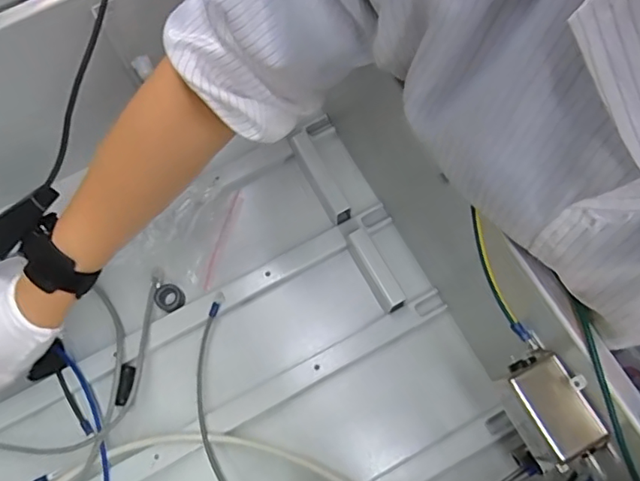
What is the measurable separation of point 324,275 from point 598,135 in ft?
1.229

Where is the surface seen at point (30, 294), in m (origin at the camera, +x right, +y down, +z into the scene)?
(-0.254, 0.047, 0.468)

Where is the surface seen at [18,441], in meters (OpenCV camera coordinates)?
(-0.304, 0.202, 0.538)

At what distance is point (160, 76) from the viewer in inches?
15.97

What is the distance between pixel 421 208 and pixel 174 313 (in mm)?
288

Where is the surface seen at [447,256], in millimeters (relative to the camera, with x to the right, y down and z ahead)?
(137, 17, 574)

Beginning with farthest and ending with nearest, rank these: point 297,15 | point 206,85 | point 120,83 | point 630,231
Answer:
point 120,83 → point 206,85 → point 297,15 → point 630,231

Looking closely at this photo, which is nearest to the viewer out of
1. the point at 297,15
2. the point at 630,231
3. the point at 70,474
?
the point at 630,231

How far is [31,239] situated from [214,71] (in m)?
0.230

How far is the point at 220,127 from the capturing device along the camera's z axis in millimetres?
432

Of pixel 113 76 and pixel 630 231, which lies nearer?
pixel 630 231

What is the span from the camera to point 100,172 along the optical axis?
0.423m

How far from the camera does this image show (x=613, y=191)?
0.782ft

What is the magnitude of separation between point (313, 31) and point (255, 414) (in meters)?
0.369

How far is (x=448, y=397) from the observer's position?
53.5 centimetres

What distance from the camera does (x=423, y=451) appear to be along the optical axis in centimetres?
51.8

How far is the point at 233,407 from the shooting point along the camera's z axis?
0.531 meters

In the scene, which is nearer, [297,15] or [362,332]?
[297,15]

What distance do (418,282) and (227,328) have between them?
0.681 feet

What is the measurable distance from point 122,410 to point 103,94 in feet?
1.074

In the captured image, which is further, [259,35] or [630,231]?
[259,35]

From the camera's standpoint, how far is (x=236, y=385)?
541mm

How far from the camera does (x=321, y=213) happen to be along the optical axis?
23.47 inches
